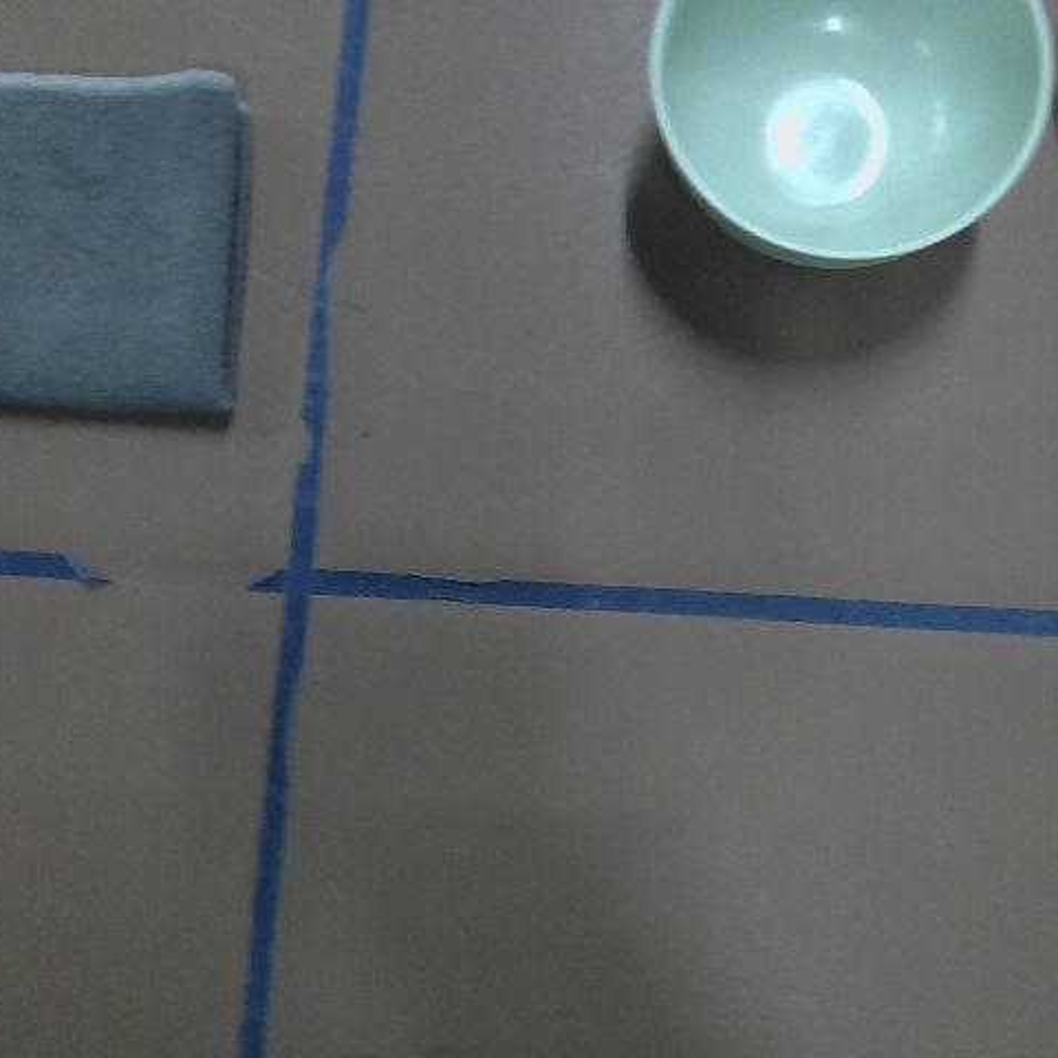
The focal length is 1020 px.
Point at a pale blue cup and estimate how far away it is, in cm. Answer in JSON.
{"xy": [845, 131], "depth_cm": 39.3}
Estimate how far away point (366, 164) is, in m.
0.401
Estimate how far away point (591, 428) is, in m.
0.393
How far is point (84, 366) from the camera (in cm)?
38.2
